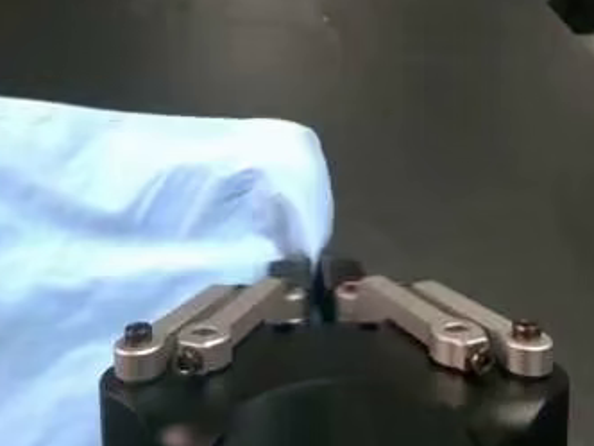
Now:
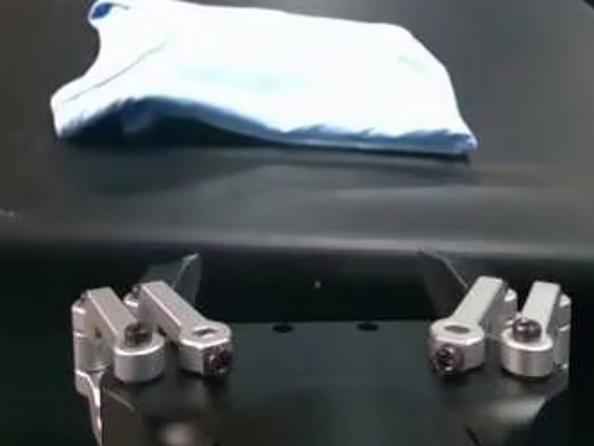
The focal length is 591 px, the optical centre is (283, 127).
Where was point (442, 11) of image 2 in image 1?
[385, 80]
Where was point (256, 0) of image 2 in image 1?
[77, 62]
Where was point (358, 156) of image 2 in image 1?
out of view
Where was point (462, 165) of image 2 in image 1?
out of view
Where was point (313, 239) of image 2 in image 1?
out of view
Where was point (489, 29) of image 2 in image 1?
[454, 118]
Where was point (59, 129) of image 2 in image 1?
out of view
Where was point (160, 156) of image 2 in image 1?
out of view
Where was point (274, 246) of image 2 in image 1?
out of view
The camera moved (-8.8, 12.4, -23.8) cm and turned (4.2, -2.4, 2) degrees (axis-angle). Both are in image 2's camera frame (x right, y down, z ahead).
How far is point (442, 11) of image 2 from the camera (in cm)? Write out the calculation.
In image 1: (385, 80)
Lens distortion: small
Corrected for the turn = (385, 80) rotated by (-4.2, 2.4, -2) degrees = (409, 119)
Disparity in y = 119 − 11 = 108 px
Pixels from centre = 119 − 127 = -8 px
Depth = (focal length × move down − pixels from centre × move ahead) ÷ disparity = (591 × 12.4 − (-8) × (-23.8)) ÷ 108 = (7328.4 − 190.4) ÷ 108 = 7138 ÷ 108 = 66.1 cm
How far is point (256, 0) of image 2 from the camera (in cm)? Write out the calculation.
In image 1: (77, 62)
Lens distortion: small
Corrected for the turn = (77, 62) rotated by (-4.2, 2.4, -2) degrees = (104, 113)
Disparity in x = 104 − 256 = -152 px
Pixels from centre = 104 − 283 = -179 px
Depth = (focal length × move right − pixels from centre × move ahead) ÷ disparity = (591 × (-8.8) − (-179) × (-23.8)) ÷ (-152) = (-5200.8 − 4260.2) ÷ (-152) = -9461 ÷ (-152) = 62.2 cm
